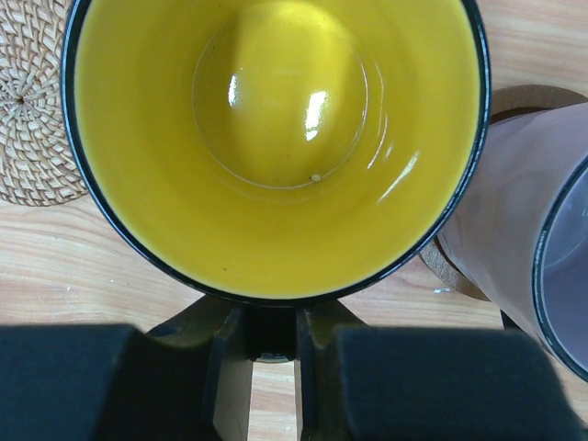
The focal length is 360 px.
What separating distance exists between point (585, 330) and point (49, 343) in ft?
0.53

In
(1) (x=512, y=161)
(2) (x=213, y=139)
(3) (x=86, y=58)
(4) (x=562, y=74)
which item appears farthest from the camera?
(4) (x=562, y=74)

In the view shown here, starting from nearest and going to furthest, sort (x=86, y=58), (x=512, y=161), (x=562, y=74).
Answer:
(x=86, y=58) < (x=512, y=161) < (x=562, y=74)

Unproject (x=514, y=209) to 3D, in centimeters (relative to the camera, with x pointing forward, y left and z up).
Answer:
(10.7, -6.7, 0.2)

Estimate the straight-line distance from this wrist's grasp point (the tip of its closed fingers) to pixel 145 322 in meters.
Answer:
0.10

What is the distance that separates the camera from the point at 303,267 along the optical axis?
9.9 centimetres

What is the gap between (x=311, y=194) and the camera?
0.464 feet

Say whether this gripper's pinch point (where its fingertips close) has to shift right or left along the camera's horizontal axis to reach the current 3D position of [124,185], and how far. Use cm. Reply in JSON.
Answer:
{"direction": "left", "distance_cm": 3.6}

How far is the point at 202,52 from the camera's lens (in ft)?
0.43

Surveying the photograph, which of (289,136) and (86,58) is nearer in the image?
(86,58)

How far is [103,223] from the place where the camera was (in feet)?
0.62

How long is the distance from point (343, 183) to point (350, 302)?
9.0 centimetres

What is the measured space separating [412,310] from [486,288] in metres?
0.07

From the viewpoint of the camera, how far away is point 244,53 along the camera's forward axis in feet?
0.45

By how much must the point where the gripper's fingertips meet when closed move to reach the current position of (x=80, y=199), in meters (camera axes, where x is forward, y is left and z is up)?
(0.039, 0.106, 0.029)

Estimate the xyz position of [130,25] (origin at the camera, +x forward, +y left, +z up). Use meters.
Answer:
(0.086, 0.039, 0.047)

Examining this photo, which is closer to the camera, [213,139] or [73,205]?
[213,139]

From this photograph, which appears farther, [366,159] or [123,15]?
[366,159]

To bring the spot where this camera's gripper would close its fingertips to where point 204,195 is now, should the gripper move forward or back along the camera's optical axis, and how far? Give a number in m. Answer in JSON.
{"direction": "back", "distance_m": 0.027}

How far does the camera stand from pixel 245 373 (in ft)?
0.31

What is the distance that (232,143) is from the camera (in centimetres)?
14.8

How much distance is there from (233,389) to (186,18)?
0.10 m

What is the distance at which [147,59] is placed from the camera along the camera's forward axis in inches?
3.96

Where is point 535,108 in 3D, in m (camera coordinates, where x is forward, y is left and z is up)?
(0.167, -0.115, 0.051)

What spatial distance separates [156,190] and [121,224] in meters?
0.02

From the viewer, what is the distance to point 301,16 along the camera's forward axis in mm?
133

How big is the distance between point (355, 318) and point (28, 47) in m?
0.19
